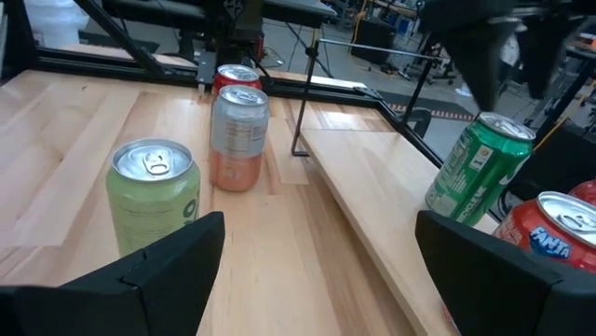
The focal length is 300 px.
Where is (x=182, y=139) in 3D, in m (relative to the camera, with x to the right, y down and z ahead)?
(-0.179, -0.047, 0.467)

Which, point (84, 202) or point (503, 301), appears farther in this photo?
point (84, 202)

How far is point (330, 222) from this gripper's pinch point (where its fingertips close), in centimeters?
28.3

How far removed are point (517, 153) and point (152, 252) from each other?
0.32 m

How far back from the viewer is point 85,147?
15.79 inches

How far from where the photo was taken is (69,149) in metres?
0.39

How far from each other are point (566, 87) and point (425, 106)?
4.080 feet

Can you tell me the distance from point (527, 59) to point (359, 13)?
448.7 cm

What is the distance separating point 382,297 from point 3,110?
571 millimetres

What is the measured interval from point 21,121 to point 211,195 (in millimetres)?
299

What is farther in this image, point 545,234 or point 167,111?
point 167,111

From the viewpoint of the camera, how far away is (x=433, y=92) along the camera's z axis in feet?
12.72

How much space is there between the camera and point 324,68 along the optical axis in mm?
3613

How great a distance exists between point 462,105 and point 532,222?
4.12 metres

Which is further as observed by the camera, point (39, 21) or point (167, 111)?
point (39, 21)

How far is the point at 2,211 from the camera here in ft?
0.97

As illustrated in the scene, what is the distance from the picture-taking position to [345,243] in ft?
1.18

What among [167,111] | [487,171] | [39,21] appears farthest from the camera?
[39,21]

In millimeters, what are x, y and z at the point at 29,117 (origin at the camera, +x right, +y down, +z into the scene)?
(-387, -76, 430)

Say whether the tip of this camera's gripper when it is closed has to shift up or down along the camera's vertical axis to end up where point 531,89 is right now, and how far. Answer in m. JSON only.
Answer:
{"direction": "up", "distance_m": 0.101}

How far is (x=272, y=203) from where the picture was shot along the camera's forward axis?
15.44 inches

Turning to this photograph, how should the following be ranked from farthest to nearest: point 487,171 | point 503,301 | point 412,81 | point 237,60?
point 412,81 → point 237,60 → point 487,171 → point 503,301

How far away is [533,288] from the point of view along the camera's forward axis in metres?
0.06

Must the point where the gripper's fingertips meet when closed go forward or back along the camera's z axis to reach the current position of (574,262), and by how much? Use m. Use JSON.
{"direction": "forward", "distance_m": 0.046}

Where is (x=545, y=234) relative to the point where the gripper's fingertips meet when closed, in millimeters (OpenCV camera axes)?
(130, 18, 59)

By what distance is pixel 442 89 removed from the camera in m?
4.07

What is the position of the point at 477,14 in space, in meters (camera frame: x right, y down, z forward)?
(0.136, -0.117, 0.225)
